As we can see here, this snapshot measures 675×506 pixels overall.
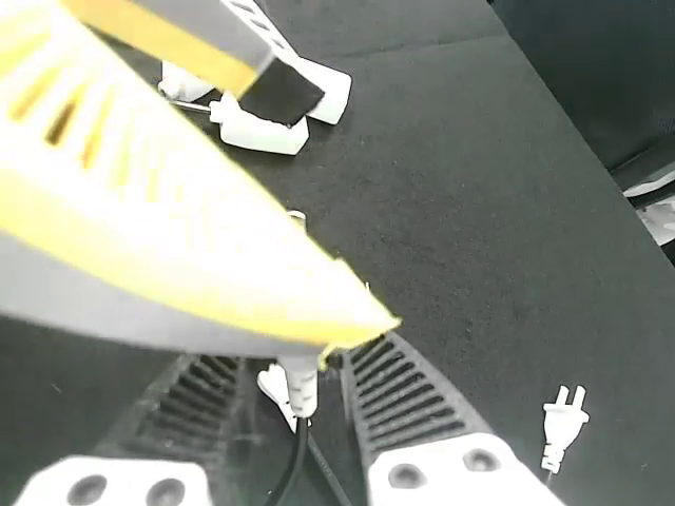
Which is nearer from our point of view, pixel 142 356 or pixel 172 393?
pixel 172 393

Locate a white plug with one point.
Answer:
[282,388]

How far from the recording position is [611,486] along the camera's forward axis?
294mm

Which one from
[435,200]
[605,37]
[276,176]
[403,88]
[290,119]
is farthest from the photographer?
[605,37]

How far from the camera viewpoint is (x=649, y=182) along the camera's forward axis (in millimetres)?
679

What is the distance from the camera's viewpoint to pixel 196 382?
0.308 feet

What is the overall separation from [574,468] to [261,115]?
29.1 cm

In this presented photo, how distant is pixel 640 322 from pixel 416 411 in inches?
14.24

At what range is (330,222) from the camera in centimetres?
29.1

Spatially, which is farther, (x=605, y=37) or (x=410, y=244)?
(x=605, y=37)

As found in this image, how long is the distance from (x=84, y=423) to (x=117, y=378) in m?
0.021

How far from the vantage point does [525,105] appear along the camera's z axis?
43.6 cm

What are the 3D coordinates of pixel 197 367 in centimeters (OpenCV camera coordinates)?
(-2.7, 2.5, 9.7)

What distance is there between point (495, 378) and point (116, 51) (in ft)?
0.976

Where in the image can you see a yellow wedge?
[158,210]

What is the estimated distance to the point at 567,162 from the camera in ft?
1.390

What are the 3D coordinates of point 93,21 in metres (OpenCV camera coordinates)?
(-0.044, -0.042, 0.089)

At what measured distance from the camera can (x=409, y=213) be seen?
32.2cm

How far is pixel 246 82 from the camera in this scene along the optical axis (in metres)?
0.102
